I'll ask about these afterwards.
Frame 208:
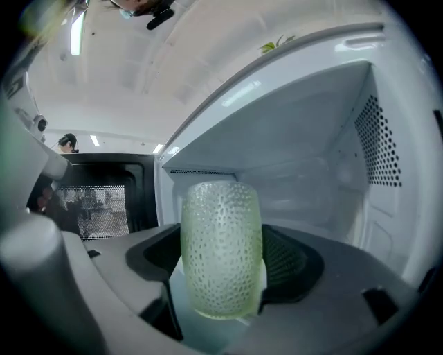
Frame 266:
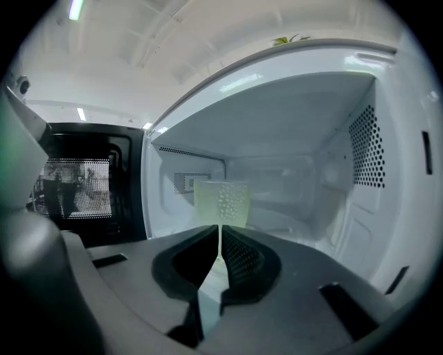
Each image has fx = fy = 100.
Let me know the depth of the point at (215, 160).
approx. 35.9 centimeters
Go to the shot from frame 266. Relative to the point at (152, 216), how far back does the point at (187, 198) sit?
approx. 9.1 centimeters
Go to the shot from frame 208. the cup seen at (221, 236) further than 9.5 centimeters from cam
no
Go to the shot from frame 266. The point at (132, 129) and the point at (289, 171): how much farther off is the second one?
approx. 12.5 centimeters
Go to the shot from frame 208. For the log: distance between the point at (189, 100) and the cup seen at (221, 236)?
approx. 357.5 centimeters
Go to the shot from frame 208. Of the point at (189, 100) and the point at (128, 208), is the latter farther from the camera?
no
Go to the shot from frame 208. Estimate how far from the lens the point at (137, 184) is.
approx. 17.2 centimeters
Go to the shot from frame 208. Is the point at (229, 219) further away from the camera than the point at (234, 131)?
no
